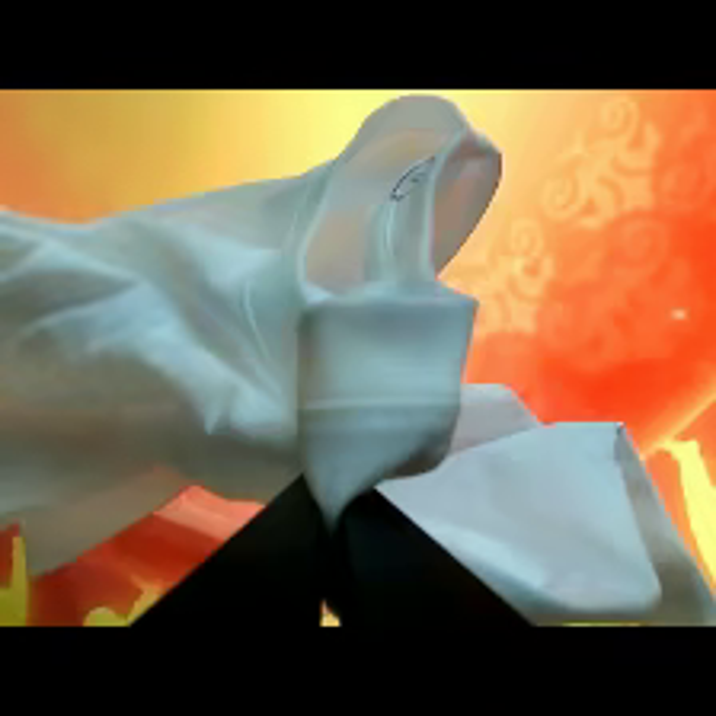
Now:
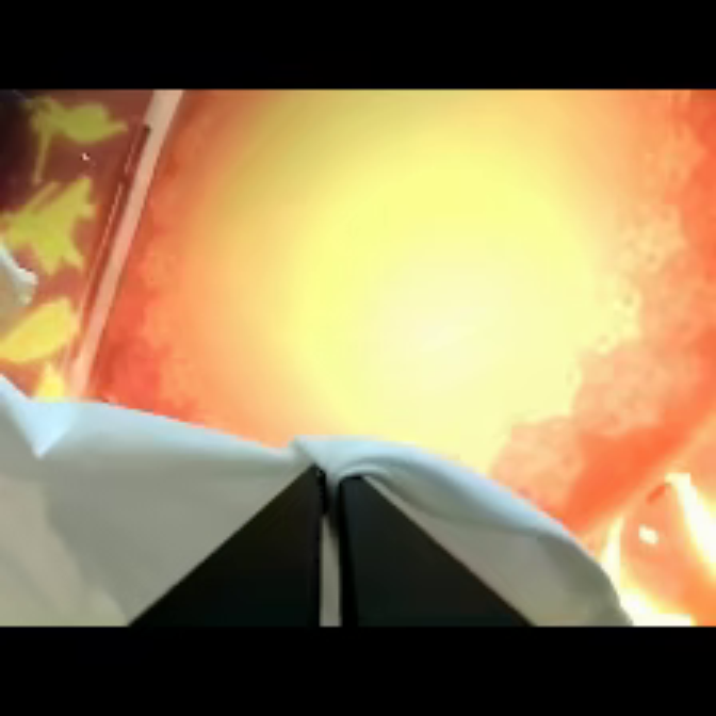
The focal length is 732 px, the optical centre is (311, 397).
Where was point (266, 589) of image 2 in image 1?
on the gripper
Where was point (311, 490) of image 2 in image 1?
on the gripper
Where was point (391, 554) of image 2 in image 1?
on the gripper
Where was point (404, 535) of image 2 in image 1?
on the gripper
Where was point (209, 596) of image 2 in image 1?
on the gripper
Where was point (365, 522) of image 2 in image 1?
on the gripper
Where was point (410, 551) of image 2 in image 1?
on the gripper
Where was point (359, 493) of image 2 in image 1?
on the gripper
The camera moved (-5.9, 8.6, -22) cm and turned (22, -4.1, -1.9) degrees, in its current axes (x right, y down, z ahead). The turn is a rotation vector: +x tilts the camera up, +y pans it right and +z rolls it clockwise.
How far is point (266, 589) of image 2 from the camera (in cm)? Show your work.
In image 1: it moves with the camera, so can't triangulate
Depth ≈ 10.7 cm
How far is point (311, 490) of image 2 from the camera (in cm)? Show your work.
In image 1: it moves with the camera, so can't triangulate
Depth ≈ 14.9 cm
